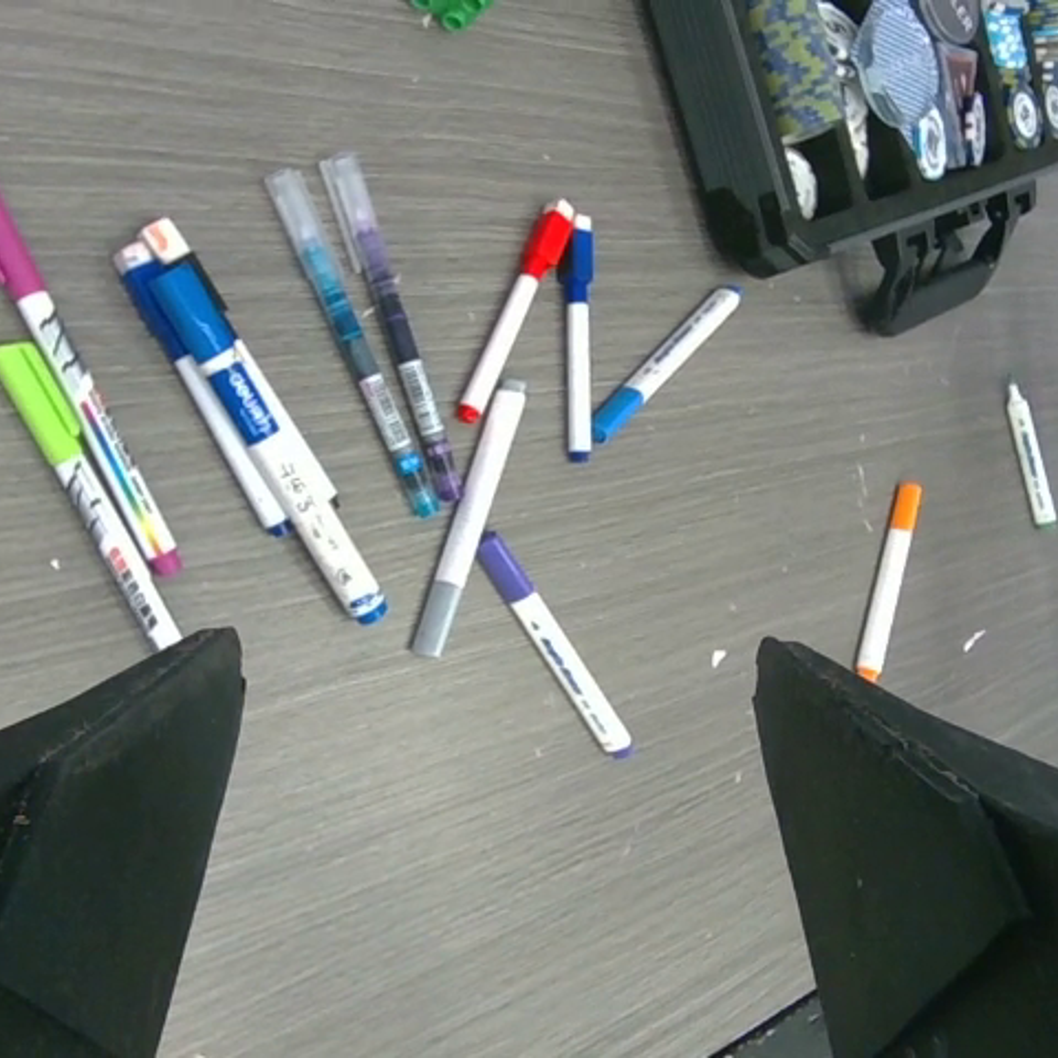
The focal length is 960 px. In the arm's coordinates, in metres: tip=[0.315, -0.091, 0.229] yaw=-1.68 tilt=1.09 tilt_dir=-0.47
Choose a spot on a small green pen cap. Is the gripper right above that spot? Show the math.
Small green pen cap: pixel (20, 369)
Where the gripper would land: (156, 641)
Error right in the picture ≈ -0.048 m
Error up in the picture ≈ 0.086 m
Picture right, in the arm's axes = (cos(yaw), sin(yaw)) = (cos(-1.68), sin(-1.68)) = (-0.109, -0.994)
Picture up, in the arm's axes = (-sin(yaw), cos(yaw)) = (0.994, -0.109)
Move = error right × picture right + error up × picture up = -0.048 × (-0.109, -0.994) + 0.086 × (0.994, -0.109) = (0.091, 0.038) m
New position = tip + move = (0.315, -0.091) + (0.091, 0.038) = (0.406, -0.053) m
Distance to move = √(0.091² + 0.038²) = 0.099 m
Lined up (within 0.02 m)? 0.099 ≥ 0.02, so no
